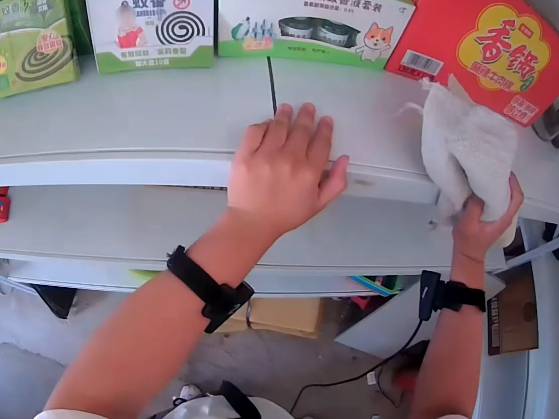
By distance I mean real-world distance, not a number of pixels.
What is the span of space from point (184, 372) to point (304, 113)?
4.589 feet

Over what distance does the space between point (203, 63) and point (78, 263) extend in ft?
2.598

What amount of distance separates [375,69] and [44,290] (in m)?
1.447

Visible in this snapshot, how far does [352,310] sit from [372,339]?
24.0cm

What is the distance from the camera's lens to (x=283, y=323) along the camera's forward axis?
54.08 inches

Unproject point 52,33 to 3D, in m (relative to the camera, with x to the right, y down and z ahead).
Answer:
(-0.239, -0.213, 0.238)

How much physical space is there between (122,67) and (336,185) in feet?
0.901

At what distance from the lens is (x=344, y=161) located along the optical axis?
0.295 metres

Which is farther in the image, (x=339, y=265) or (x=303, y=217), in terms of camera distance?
(x=339, y=265)

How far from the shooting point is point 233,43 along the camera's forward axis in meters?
0.332

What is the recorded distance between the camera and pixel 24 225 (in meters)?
0.597

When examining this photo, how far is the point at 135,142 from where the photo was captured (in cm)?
33.4

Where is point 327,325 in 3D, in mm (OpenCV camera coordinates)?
(261, 575, 1481)

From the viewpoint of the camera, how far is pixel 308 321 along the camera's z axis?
138.4cm

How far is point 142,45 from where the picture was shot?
0.955 ft

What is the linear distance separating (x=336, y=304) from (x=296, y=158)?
136.1 centimetres

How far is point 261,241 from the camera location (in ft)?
0.963

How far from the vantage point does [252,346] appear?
1.435m

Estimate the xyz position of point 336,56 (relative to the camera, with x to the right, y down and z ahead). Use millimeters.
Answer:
(85, -199, 368)
